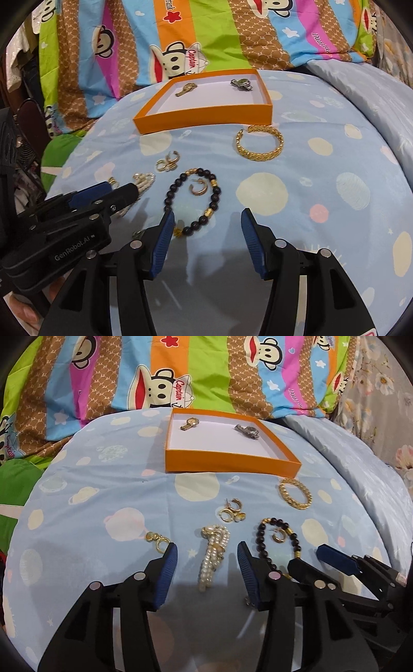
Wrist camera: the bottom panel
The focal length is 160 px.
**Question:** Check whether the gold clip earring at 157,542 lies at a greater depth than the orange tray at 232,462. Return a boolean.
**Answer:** false

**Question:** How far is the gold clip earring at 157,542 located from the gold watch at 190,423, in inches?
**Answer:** approx. 10.4in

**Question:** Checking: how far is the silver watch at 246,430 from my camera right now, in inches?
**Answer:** approx. 12.4in

